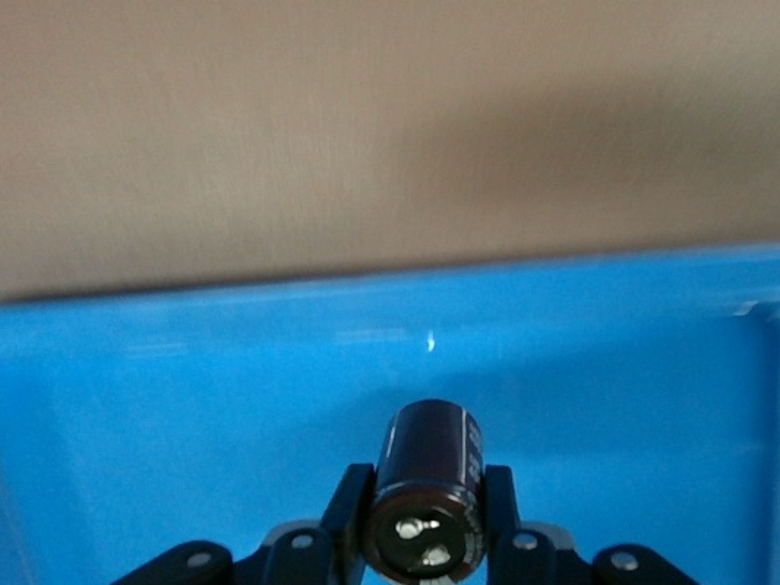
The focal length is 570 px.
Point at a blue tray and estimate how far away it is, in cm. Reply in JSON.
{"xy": [647, 385], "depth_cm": 19.4}
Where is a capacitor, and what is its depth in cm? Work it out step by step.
Location: (425, 490)
Edges: (374, 493), (483, 497)
Size in pixels = √((483 − 374)² + (497 − 493)²) = 109 px
Real size ≈ 2.7 cm
Depth = focal length × real size / size in pixels = 570 × 2.7 / 109 = 14.1 cm
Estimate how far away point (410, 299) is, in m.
0.161
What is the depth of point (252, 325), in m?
0.166
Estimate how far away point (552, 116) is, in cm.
17.4
